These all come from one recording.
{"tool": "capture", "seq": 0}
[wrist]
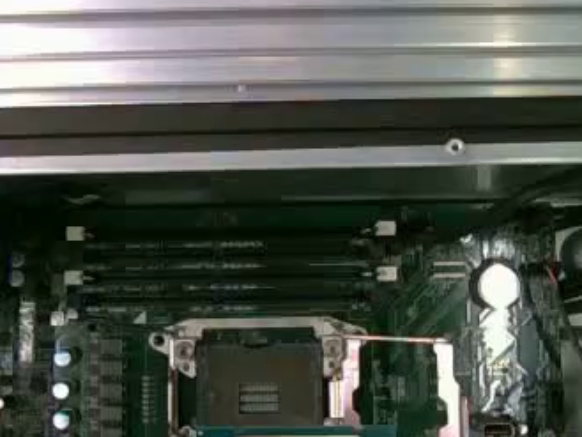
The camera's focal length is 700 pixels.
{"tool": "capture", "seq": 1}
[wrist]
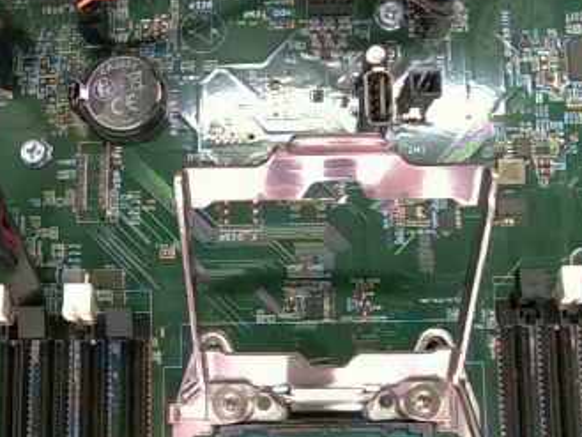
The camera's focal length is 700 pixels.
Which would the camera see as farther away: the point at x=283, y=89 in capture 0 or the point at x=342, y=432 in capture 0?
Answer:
The point at x=283, y=89 in capture 0
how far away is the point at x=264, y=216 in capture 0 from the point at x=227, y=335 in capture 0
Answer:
5.9 cm
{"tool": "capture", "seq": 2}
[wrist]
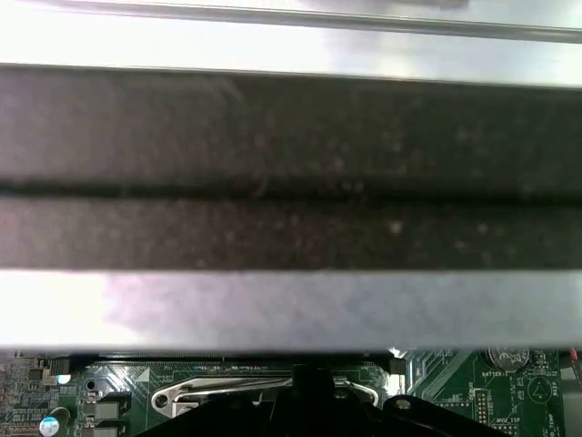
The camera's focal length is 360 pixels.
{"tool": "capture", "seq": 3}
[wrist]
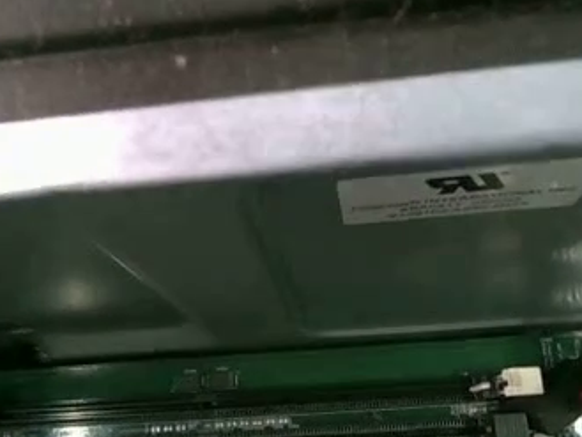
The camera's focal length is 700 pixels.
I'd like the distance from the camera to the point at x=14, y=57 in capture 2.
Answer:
19.9 cm
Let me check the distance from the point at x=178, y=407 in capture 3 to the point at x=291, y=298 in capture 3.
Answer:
6.7 cm
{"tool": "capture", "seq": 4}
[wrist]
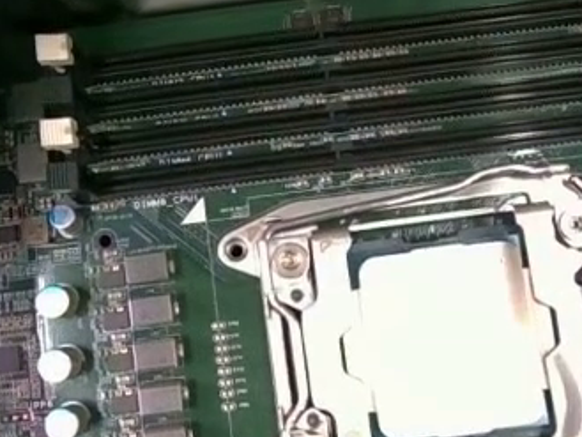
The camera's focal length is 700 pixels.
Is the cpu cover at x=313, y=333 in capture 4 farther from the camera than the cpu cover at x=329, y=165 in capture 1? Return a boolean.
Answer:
True
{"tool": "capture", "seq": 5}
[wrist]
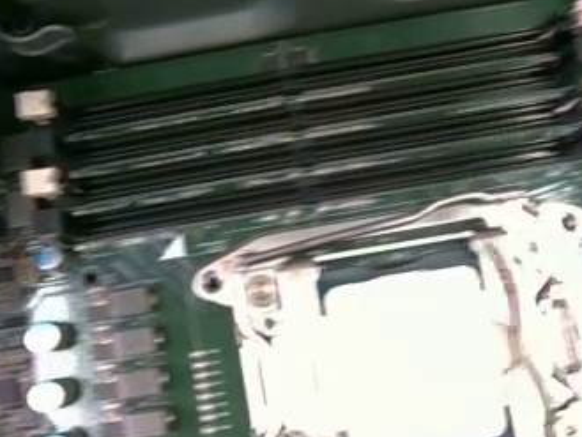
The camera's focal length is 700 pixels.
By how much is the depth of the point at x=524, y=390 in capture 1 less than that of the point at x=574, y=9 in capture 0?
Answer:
20.3 cm
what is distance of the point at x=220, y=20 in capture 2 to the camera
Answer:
20.8 cm
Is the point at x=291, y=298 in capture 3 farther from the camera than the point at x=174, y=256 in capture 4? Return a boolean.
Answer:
False
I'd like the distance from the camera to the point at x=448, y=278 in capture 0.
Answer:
33.7 cm
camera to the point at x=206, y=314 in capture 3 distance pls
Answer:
14.7 cm
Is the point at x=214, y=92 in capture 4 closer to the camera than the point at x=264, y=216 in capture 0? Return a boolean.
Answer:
True
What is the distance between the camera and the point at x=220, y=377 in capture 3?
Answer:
18.6 cm
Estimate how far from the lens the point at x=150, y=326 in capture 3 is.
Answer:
15.9 cm
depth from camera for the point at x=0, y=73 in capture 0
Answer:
36.3 cm
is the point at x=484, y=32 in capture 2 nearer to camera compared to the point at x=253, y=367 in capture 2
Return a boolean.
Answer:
False
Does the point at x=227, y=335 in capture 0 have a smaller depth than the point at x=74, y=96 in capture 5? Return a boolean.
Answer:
False
